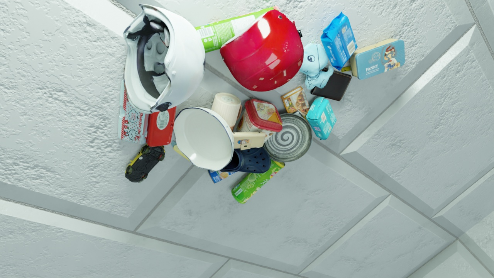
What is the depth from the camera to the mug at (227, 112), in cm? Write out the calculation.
Opposite edges: (218, 92), (232, 131)
Real size parallel to the image plane: about 12.3 cm
Size in pixels = sqrt((232 - 218)^2 + (131 - 92)^2) = 41 px
Focal length: about 350 px
Distance = focal length * real size / size in pixels = 350 * 12.3 / 41 = 105.0 cm
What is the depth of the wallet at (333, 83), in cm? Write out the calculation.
Opposite edges: (311, 89), (341, 98)
Real size parallel to the image plane: about 10.5 cm
Size in pixels = sqrt((341 - 311)^2 + (98 - 89)^2) = 31 px
Distance = focal length * real size / size in pixels = 350 * 10.5 / 31 = 118.5 cm
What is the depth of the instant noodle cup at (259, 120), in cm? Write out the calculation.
Opposite edges: (242, 114), (282, 127)
Real size parallel to the image plane: about 13.3 cm
Size in pixels = sqrt((282 - 242)^2 + (127 - 114)^2) = 42 px
Distance = focal length * real size / size in pixels = 350 * 13.3 / 42 = 110.8 cm
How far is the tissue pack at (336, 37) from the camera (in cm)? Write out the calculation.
Opposite edges: (342, 12), (338, 70)
Real size parallel to the image plane: about 16.9 cm
Size in pixels = sqrt((342 - 338)^2 + (70 - 12)^2) = 58 px
Distance = focal length * real size / size in pixels = 350 * 16.9 / 58 = 102.0 cm
